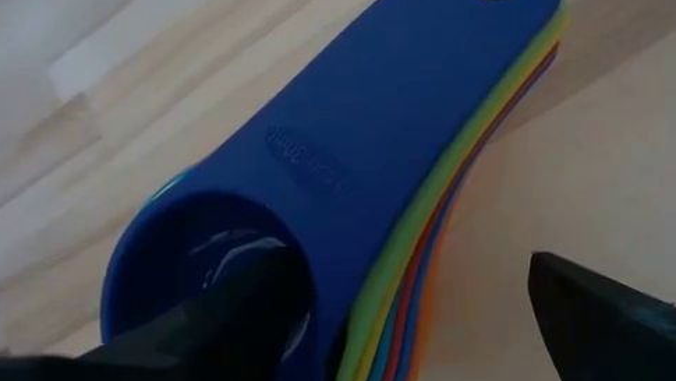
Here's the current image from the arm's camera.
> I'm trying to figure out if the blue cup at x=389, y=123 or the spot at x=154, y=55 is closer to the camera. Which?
blue cup at x=389, y=123
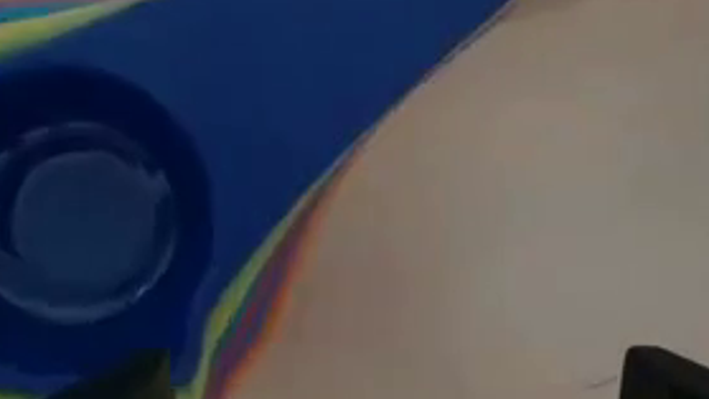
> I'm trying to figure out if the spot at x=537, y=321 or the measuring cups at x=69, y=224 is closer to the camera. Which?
measuring cups at x=69, y=224
